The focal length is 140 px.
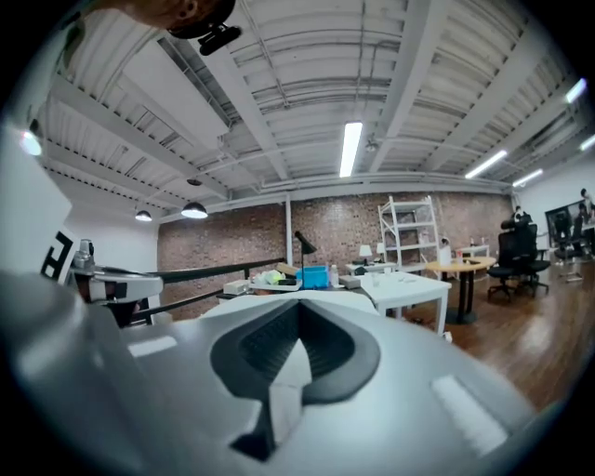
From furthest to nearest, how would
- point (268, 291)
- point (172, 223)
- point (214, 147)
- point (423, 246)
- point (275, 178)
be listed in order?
1. point (172, 223)
2. point (275, 178)
3. point (423, 246)
4. point (214, 147)
5. point (268, 291)

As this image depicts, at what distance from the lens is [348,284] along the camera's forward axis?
1072 mm

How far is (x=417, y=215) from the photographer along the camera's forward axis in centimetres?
277.7

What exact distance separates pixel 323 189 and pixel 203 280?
4303 mm

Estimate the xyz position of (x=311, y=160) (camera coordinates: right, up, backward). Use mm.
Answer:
(275, 1522, -2777)

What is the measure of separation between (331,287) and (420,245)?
2.253 m

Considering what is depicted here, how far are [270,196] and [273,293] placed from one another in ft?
9.366

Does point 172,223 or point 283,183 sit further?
point 172,223

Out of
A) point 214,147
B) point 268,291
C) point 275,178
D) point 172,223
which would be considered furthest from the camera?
point 172,223

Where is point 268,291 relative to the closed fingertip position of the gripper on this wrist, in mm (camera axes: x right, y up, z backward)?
(-224, -395, -890)

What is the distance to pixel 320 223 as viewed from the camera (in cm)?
321.5

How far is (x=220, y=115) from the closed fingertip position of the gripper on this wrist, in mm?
2165

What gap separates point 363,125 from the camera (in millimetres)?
1842

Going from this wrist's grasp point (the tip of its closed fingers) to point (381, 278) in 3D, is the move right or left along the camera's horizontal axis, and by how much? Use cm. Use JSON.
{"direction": "right", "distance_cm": 81.4}

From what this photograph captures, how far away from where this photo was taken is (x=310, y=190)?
3369mm

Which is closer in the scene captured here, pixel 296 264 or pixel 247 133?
pixel 247 133

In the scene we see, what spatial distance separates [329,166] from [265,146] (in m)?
1.622

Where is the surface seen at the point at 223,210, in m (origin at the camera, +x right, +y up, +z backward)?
(-2.223, 0.636, -3.824)

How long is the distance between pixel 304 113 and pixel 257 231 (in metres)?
2.729

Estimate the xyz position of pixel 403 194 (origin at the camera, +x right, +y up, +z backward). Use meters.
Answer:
(2.596, 0.923, -2.934)

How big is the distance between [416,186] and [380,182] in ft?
3.212

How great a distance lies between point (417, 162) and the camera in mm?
2578

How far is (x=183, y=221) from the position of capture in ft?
13.686

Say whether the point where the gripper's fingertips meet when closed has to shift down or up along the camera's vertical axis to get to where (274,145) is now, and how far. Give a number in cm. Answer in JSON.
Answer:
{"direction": "up", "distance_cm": 152.2}

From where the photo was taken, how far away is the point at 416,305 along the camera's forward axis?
5.854 ft

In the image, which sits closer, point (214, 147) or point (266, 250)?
point (214, 147)

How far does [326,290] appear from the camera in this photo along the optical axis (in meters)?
1.103
